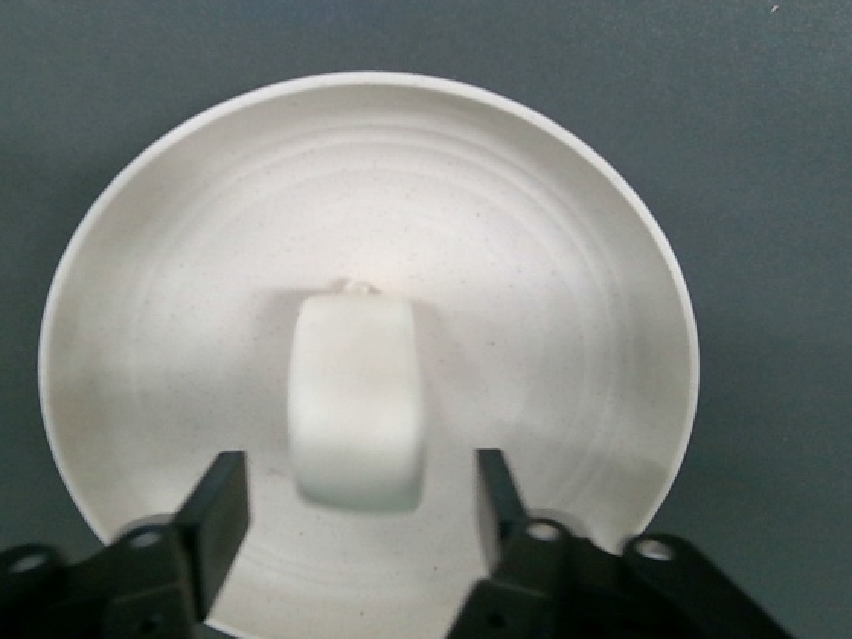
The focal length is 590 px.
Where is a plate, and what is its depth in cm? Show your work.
Pixel: (366, 182)
Endpoints: (72, 495), (649, 214)
Size in pixels = √((649 − 72)² + (495 − 214)²) = 642 px
Real size ≈ 19.1 cm
Distance = focal length × real size / size in pixels = 590 × 19.1 / 642 = 17.6 cm
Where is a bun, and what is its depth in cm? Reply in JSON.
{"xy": [352, 398], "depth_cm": 16.4}
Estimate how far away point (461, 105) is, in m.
0.159
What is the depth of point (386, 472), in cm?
16.3
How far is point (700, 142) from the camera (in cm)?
18.3
